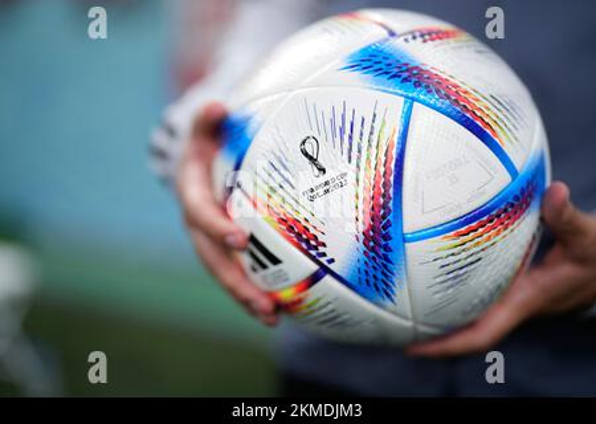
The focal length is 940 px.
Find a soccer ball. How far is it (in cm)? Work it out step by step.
Pixel: (383, 176)
Endpoints: (348, 15), (417, 338)
Span in the image = sqrt((417 - 348)**2 + (338 - 15)**2) = 330 px
True span ~ 22.0 cm
Distance = focal length * true span / span in the image = 940 * 22.0 / 330 = 62.7 cm
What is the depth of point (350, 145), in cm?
60.7
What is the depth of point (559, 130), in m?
0.73
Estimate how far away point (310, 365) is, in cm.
80.9
